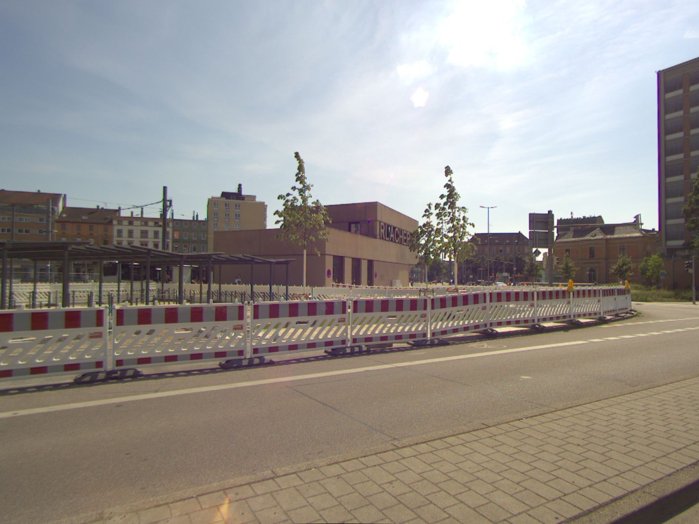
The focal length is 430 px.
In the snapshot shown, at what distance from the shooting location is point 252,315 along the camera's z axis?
771cm

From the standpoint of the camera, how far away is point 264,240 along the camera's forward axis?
28.9 meters

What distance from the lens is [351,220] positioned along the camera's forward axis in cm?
3662

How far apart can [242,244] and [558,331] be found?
2241cm

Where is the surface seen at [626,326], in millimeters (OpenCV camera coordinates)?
(8059, 1797, 12628)

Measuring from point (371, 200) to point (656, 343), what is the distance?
27516 millimetres

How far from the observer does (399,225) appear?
41527 mm

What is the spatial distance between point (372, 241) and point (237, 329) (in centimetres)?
2419

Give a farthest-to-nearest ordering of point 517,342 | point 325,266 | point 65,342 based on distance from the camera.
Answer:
point 325,266 > point 65,342 > point 517,342

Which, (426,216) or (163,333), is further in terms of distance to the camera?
(426,216)

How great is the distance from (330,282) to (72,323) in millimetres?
20723

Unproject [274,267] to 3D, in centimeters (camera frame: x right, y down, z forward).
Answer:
(-497, 34, 2838)

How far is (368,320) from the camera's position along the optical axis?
50.8ft

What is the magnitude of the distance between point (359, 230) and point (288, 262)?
378 inches

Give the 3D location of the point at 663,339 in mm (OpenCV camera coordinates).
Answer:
(7185, 1692, 9929)

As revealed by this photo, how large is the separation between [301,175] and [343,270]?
14.8m

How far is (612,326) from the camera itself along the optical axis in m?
12.7

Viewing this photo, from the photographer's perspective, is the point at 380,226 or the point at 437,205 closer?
the point at 437,205

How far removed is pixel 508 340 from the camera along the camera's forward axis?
9.88 meters

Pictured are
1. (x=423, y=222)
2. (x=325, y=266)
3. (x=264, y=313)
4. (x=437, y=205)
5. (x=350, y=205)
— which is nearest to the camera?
(x=264, y=313)

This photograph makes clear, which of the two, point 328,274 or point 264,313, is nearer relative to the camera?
point 264,313

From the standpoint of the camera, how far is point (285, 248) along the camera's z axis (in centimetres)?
2814

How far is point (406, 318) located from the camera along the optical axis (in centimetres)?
1506
